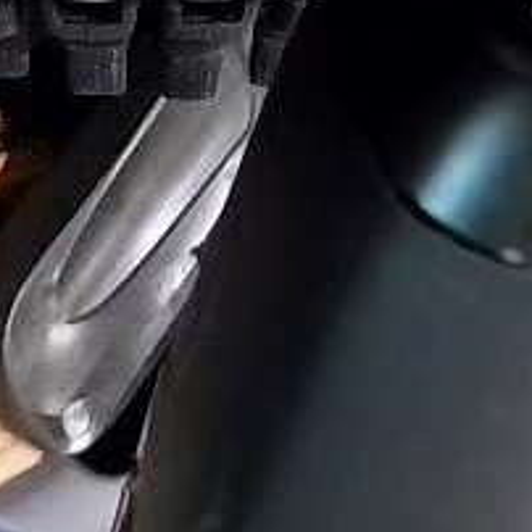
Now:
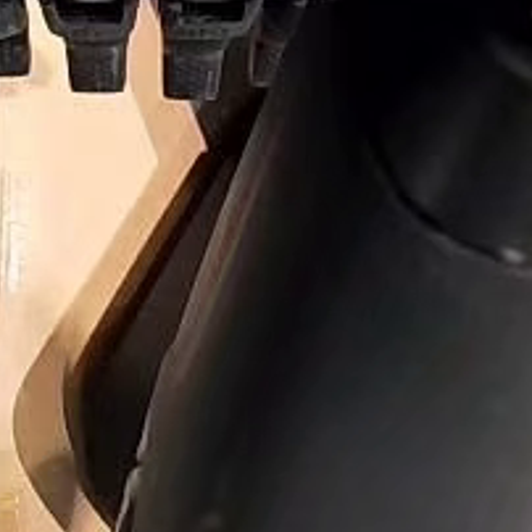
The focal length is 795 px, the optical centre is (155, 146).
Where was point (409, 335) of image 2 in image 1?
on the gripper
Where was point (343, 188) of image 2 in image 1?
on the gripper
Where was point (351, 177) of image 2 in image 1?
on the gripper
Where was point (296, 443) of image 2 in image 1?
on the gripper
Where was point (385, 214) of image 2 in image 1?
on the gripper
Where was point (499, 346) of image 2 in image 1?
on the gripper
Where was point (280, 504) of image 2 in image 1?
on the gripper
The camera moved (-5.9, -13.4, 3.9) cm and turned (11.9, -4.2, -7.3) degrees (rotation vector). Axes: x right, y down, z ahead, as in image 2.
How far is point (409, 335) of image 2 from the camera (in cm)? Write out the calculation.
Match in image 1: it moves with the camera, so can't triangulate
Depth ≈ 6.2 cm
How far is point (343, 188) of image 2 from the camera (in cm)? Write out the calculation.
Match in image 1: it moves with the camera, so can't triangulate
Depth ≈ 6.1 cm
